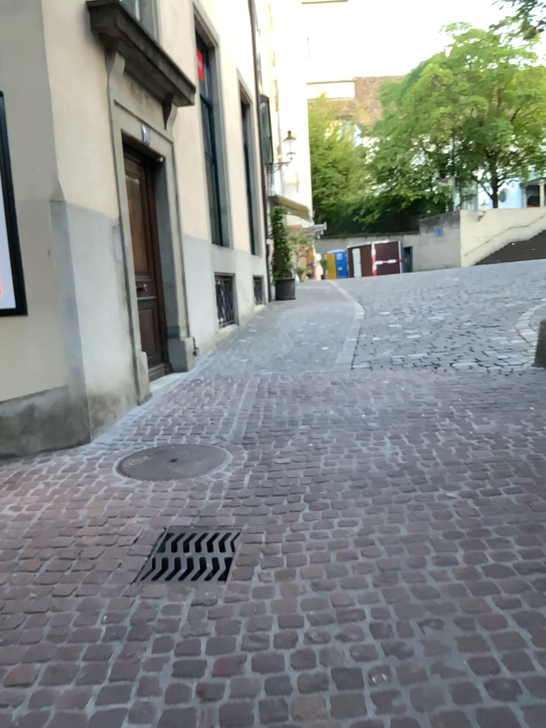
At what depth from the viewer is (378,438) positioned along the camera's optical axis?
4.03 m

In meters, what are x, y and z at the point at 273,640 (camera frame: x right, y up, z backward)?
(0.00, -0.93, -2.01)

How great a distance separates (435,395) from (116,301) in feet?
8.73

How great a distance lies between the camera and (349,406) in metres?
4.82

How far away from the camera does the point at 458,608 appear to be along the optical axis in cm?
209

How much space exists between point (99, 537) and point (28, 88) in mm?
2951

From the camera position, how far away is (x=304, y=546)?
2.67 m

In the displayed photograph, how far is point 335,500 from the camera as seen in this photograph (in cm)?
312

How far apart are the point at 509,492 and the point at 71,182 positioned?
3403mm

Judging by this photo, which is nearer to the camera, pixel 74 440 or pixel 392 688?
pixel 392 688

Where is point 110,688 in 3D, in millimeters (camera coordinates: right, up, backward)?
(-485, -1002, -1842)

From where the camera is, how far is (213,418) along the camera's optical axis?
4.80 metres

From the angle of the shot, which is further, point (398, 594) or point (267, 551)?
point (267, 551)

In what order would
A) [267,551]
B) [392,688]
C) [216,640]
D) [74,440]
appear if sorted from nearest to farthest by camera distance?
[392,688] < [216,640] < [267,551] < [74,440]

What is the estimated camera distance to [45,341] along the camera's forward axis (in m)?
4.24

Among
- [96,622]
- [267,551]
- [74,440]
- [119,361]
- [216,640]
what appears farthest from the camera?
[119,361]

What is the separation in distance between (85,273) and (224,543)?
8.36 ft

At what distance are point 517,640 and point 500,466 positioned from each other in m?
1.53

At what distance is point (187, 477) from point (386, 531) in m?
1.36

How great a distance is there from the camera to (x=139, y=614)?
2230mm

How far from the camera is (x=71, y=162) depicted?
4.25 m

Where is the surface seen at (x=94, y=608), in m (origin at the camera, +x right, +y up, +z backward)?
(-0.66, -0.94, -2.28)
